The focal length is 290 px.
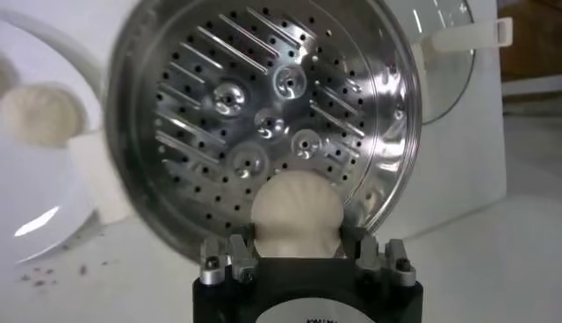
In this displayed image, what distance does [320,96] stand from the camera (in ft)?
1.140

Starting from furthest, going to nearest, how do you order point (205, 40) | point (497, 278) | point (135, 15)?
point (497, 278), point (205, 40), point (135, 15)

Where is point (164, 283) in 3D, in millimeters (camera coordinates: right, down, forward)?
(-194, 191, 469)

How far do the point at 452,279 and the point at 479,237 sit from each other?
0.138 m

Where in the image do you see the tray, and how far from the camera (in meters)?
[255,132], 0.332 meters

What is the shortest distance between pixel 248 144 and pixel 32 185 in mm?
314

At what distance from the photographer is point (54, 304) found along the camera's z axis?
16.76 inches

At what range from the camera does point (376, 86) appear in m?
0.352

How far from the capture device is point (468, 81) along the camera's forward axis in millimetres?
603

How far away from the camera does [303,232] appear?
0.231 m

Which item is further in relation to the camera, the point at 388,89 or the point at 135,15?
the point at 388,89

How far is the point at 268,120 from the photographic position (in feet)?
1.096

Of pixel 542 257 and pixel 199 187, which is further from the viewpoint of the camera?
pixel 542 257

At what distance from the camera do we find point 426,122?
0.584 m

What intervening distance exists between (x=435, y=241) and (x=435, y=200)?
99 mm

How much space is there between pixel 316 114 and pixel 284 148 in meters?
0.056

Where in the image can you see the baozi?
(296, 213)

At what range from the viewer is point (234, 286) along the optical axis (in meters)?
0.141

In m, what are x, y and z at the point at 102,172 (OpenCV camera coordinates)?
(-0.159, 0.007, 0.253)
